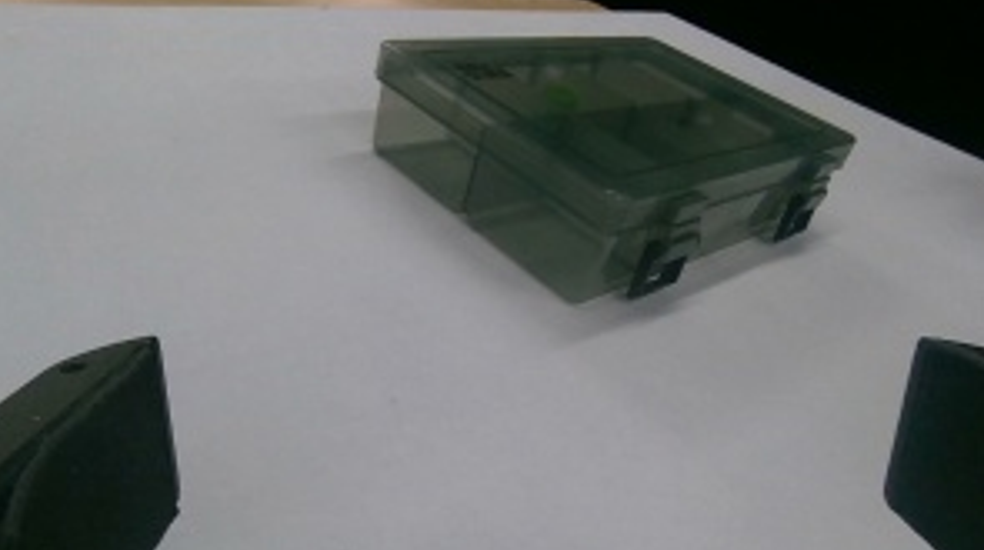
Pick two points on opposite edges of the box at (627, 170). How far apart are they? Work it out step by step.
Actual size: about 19.5 cm
Edge pixels: (405, 170), (832, 170)
Apparent size = 832 - 405 = 427 px
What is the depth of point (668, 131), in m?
0.32
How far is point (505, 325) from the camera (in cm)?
24.6
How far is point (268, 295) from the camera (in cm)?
22.8
